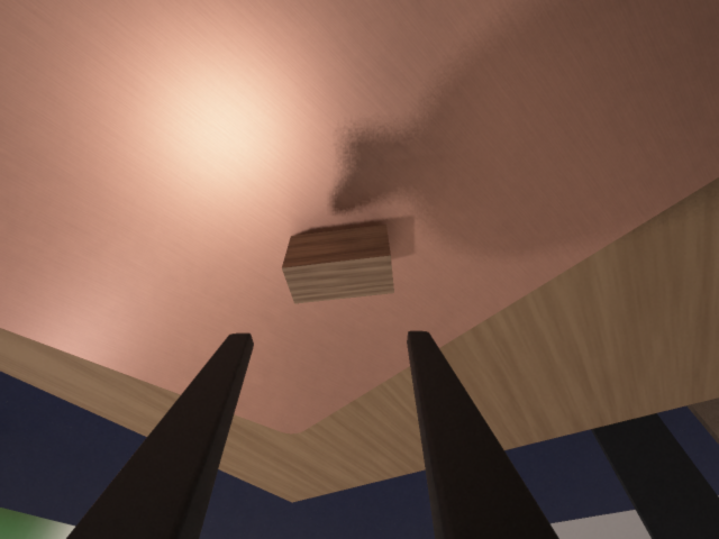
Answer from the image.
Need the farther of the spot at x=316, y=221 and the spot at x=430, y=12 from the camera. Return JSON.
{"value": "spot at x=316, y=221"}
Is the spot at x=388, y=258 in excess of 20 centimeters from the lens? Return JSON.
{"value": false}
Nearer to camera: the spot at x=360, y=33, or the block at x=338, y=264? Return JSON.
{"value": "spot at x=360, y=33"}
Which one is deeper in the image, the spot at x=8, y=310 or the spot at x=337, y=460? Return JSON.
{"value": "spot at x=337, y=460"}
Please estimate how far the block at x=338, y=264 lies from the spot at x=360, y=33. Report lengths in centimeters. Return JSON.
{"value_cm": 9}
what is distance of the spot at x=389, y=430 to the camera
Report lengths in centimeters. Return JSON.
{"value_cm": 30}
